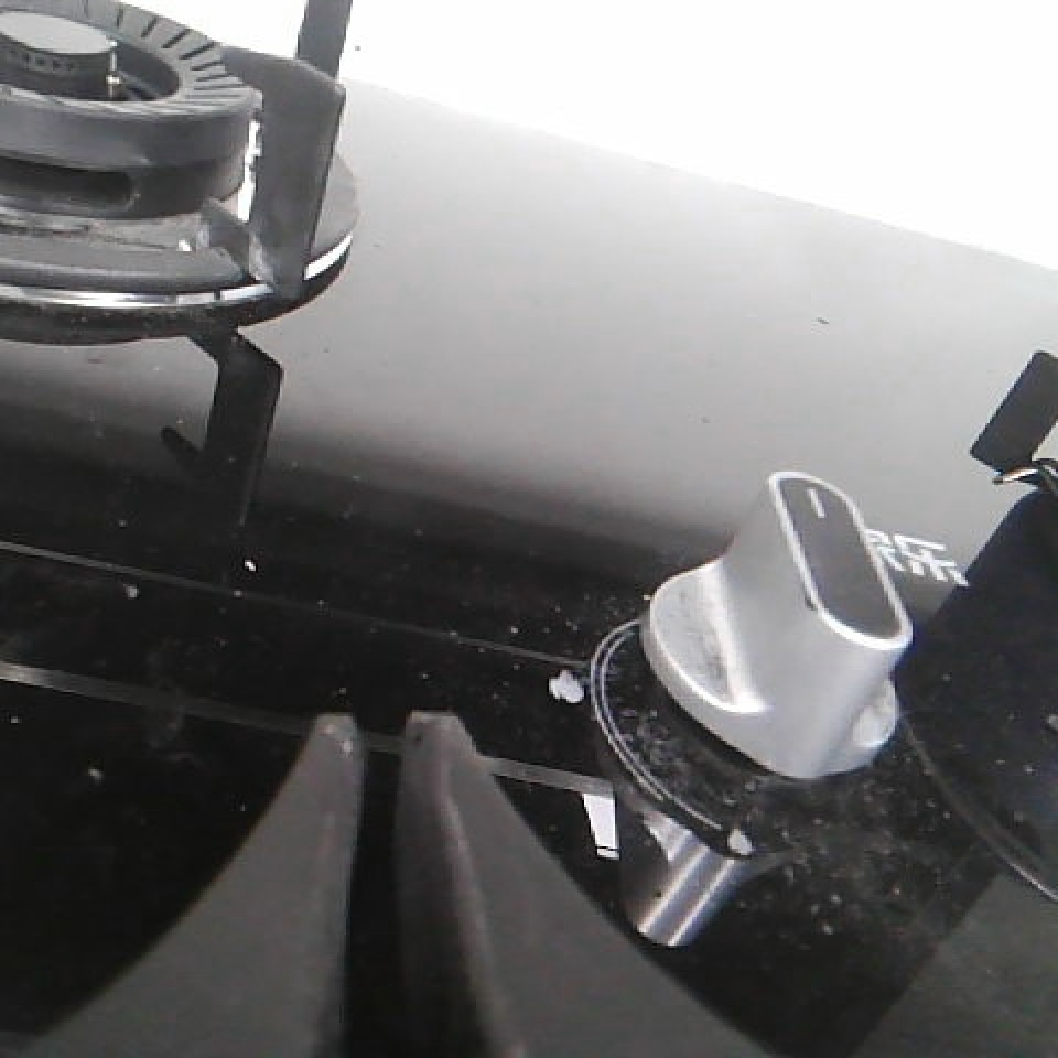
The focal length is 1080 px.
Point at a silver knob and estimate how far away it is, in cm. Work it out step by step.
Position in the image: (776, 640)
Endpoints: (710, 728), (875, 563)
Apparent size = √((875 − 710)² + (728 − 563)²) = 233 px
True size ≈ 3.6 cm
Distance = focal length × true size / apparent size = 1080 × 3.6 / 233 = 16.7 cm
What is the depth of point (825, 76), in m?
0.554
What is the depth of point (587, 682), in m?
0.190
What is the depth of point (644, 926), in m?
0.153
